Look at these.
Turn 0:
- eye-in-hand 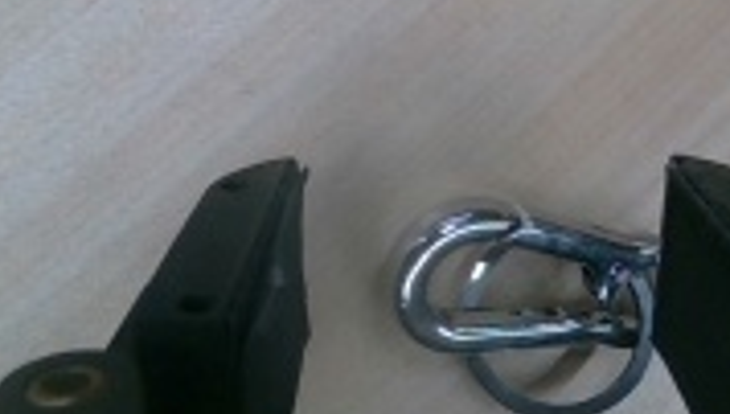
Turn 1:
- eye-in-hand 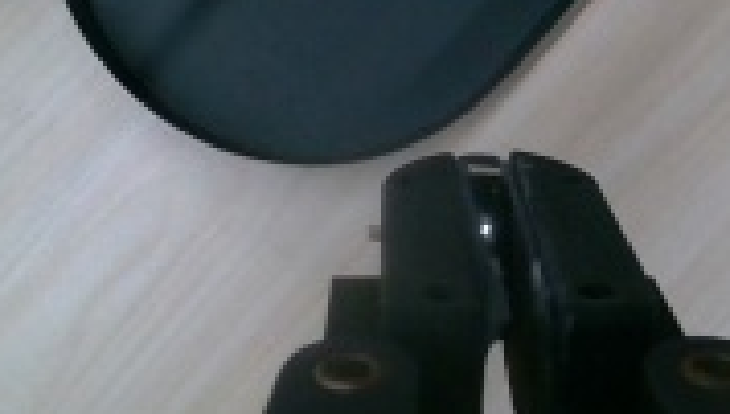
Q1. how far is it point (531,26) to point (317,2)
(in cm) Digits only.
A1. 6.9

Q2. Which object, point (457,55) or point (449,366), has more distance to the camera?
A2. point (457,55)

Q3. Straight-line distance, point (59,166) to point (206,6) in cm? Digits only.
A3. 6.9

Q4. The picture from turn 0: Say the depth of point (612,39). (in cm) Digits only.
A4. 14.2

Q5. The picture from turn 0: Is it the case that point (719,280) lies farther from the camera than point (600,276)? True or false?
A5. False.

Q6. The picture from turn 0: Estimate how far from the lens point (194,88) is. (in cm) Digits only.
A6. 13.0

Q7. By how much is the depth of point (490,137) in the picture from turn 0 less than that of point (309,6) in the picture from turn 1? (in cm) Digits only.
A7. 14.5

